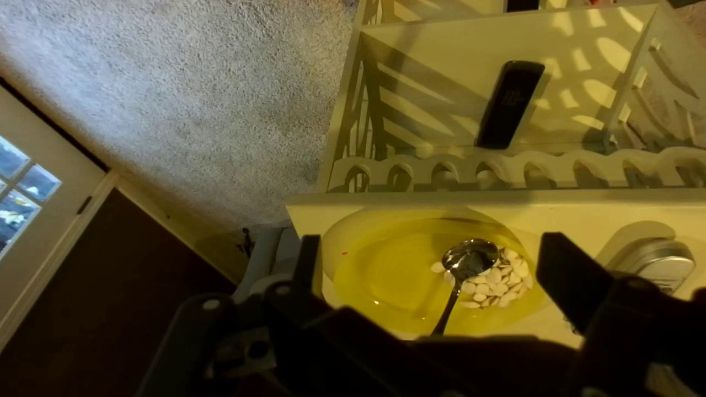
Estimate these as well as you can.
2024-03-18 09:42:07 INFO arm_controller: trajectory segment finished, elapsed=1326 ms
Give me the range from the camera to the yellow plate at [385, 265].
375 mm.

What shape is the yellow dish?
The yellow dish is oval or rounded.

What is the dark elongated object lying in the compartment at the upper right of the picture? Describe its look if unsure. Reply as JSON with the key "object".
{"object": "a slim black device with rounded ends, possibly a remote control or phone"}

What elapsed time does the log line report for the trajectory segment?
1326 ms

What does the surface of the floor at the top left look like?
It looks like a speckled, rough-textured carpet in a greyish colour.

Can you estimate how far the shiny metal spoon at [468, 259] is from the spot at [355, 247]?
96 mm.

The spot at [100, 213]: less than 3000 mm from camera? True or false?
True.

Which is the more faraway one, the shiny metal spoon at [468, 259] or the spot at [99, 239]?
The spot at [99, 239].

